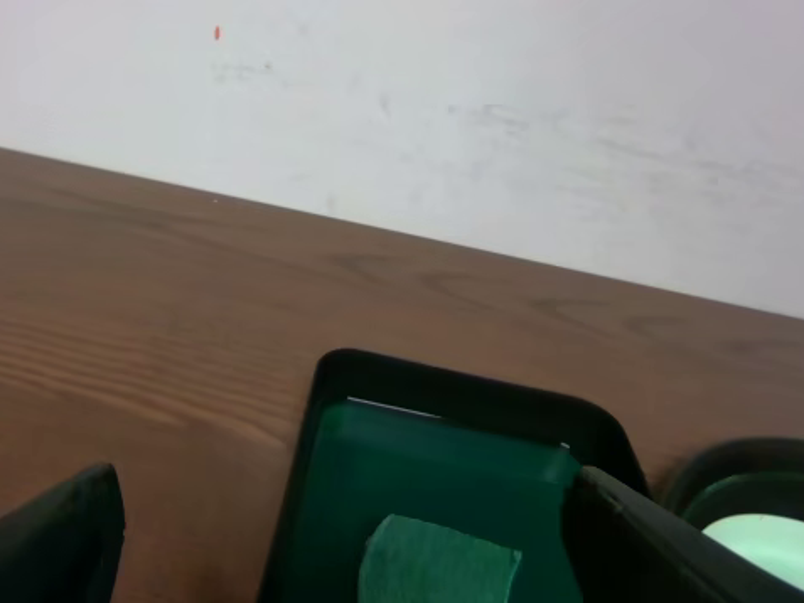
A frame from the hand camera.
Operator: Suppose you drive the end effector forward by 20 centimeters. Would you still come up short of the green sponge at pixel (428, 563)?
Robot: no
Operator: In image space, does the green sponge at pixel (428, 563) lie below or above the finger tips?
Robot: below
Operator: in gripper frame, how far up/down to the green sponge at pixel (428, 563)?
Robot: down by 13.5 centimeters
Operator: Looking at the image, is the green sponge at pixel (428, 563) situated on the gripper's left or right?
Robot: right
